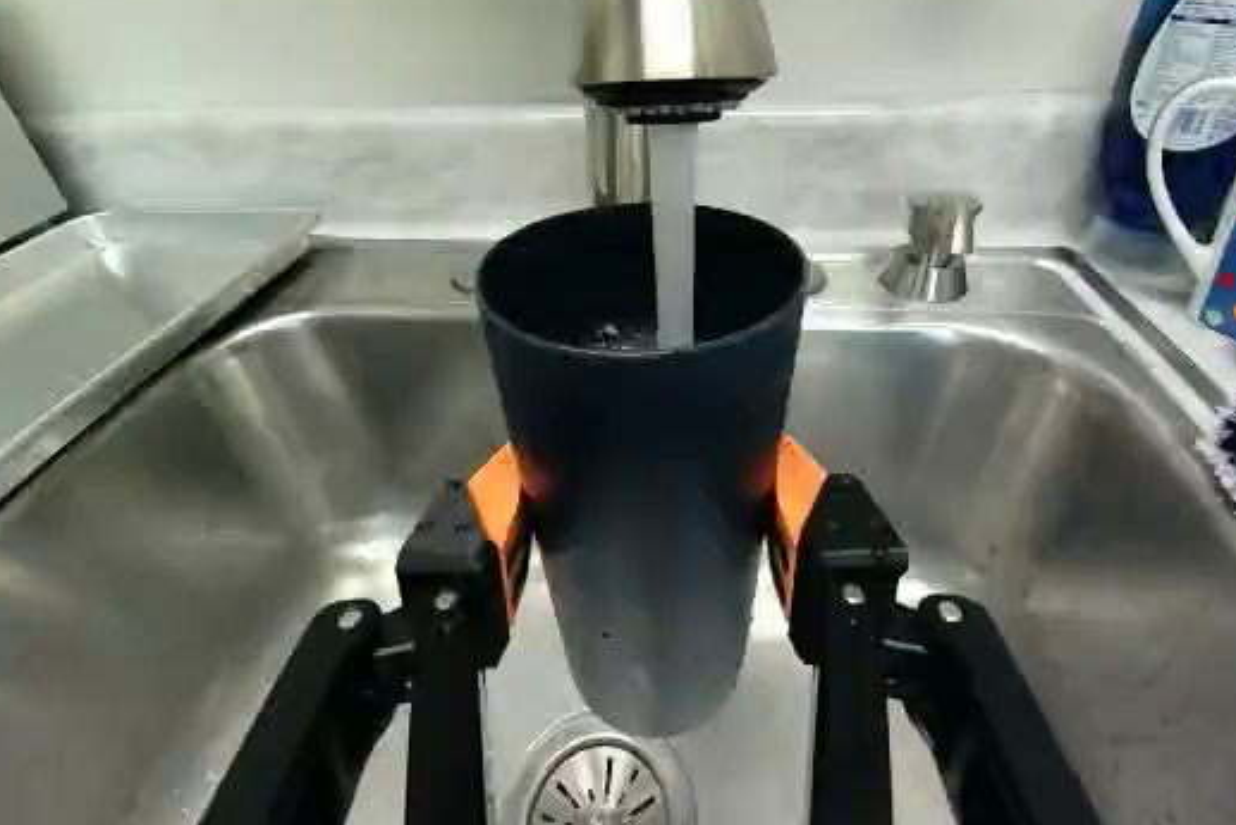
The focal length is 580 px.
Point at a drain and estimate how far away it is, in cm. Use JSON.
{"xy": [603, 807], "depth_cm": 35.3}
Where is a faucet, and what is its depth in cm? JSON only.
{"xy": [677, 49], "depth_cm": 12.8}
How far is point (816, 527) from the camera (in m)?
0.133
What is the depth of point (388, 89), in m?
0.453
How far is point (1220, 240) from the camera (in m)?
0.311
